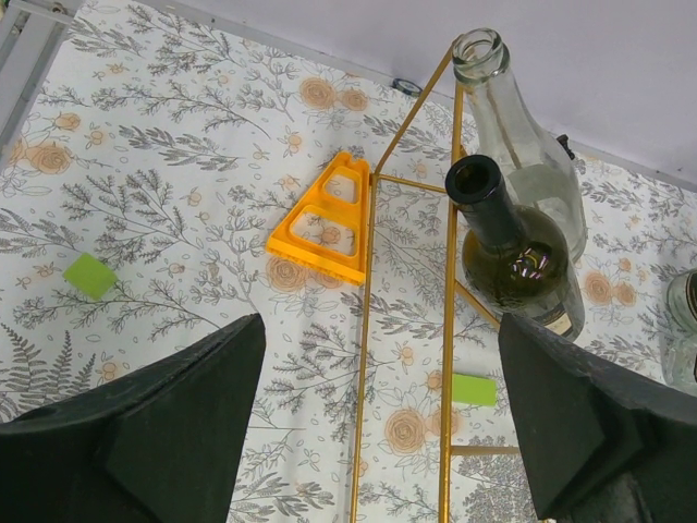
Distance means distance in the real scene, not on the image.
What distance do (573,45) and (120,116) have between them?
45.2 cm

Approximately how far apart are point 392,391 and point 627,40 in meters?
0.419

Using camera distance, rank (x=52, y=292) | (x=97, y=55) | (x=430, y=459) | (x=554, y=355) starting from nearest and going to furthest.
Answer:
1. (x=554, y=355)
2. (x=52, y=292)
3. (x=430, y=459)
4. (x=97, y=55)

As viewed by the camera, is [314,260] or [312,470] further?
[314,260]

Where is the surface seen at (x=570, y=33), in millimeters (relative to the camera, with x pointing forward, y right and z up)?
(454, 224, 230)

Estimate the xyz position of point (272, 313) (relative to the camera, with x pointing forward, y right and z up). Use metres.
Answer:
(0.429, -0.067, -0.047)

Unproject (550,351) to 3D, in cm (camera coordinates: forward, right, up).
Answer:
(10.3, 4.6, -2.1)

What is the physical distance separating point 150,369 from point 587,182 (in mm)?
599

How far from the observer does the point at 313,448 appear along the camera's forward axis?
0.402 meters

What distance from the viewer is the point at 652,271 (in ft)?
1.819

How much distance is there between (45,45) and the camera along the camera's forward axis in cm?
46.2

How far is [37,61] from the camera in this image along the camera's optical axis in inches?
17.90

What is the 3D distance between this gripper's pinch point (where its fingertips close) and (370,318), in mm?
303

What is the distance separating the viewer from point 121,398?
0.083 metres

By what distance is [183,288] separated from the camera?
417mm

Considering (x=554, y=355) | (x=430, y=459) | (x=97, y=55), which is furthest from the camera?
(x=97, y=55)

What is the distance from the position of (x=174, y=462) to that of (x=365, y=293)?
358mm

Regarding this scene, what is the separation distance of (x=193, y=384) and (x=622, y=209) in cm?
62.0

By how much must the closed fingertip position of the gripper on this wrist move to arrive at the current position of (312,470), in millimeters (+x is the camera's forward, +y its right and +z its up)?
(247, -41, -156)

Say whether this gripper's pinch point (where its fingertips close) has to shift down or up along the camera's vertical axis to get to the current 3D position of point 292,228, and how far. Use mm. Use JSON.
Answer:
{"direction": "up", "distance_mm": 52}

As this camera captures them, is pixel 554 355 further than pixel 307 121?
No

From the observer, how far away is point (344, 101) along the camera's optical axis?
1.694 feet

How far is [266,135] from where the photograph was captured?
18.92 inches

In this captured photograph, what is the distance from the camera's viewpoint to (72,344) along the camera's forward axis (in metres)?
0.384

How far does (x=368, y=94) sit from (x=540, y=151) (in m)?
0.254

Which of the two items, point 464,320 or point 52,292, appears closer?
point 52,292

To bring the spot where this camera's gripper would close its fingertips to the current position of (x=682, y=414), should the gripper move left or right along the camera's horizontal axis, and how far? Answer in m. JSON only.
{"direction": "right", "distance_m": 0.039}
